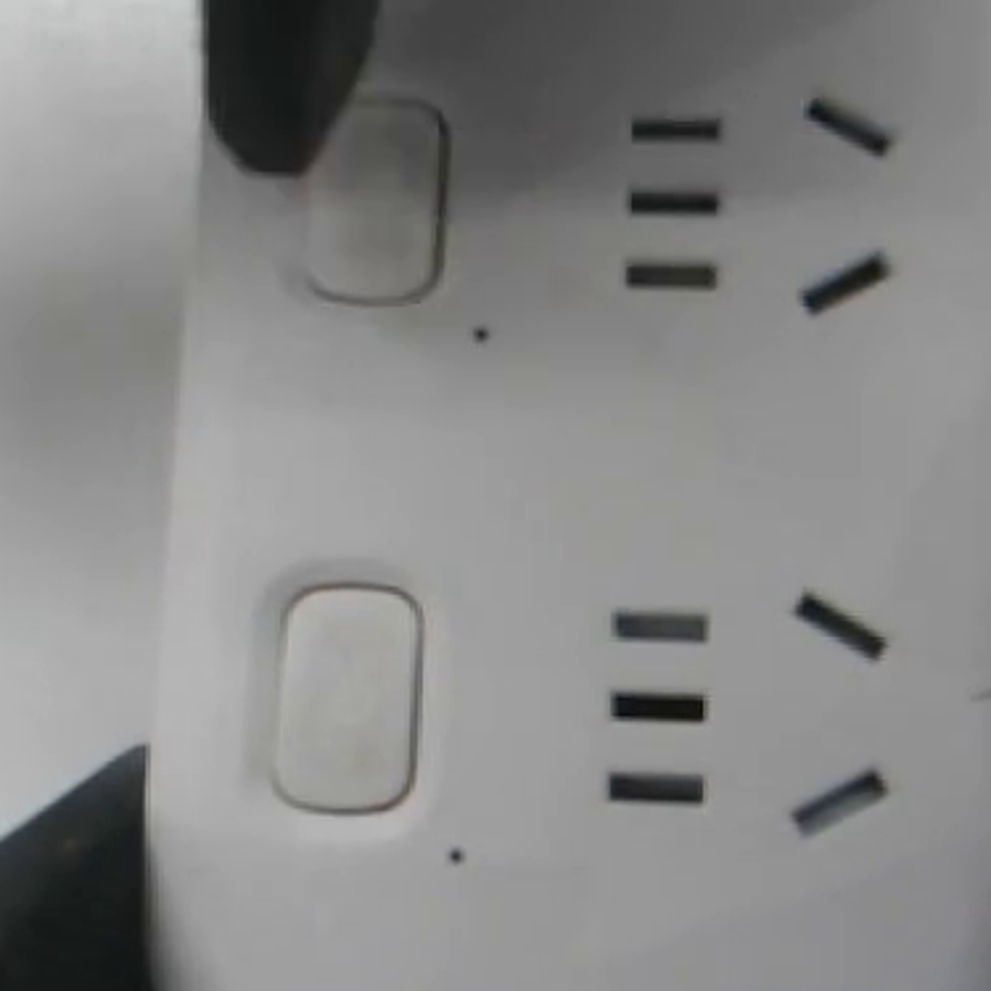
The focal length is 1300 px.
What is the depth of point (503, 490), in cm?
10.1
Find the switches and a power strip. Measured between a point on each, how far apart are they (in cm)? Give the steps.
Switches: at (371, 204), depth ~ 10.6 cm
Power strip: at (593, 500), depth ~ 10.0 cm
Gap in the image plane ~ 3.0 cm
Depth gap = 10.6 - 10.0 = 0.6 cm
Distance = sqrt(gap in the image plane**2 + depth gap**2) = sqrt(3.0**2 + 0.6**2) = 3.1 cm
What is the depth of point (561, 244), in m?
0.104
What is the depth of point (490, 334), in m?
0.103
